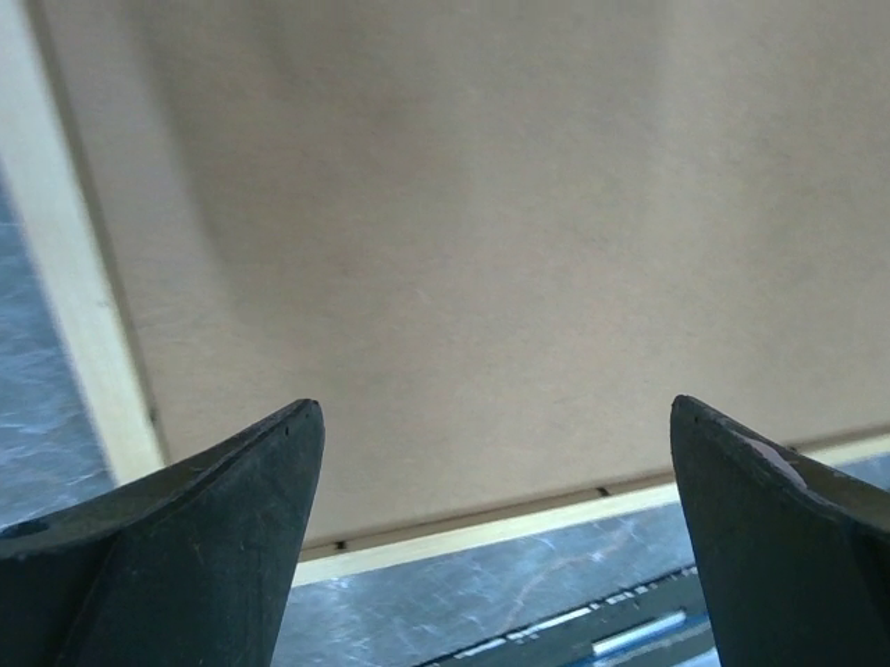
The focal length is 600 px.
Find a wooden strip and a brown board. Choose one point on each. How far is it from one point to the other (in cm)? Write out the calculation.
Wooden strip: at (125, 437), depth: about 19.9 cm
Brown board: at (490, 221), depth: about 20.6 cm
Offset across the image: about 14.2 cm
Depth offset = 20.6 - 19.9 = 0.7 cm
Total distance = sqrt(offset across the image^2 + depth offset^2) = sqrt(14.2^2 + 0.7^2) = 14.2 cm
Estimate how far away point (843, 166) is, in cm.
24.5
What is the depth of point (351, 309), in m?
0.206
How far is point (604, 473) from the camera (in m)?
0.300
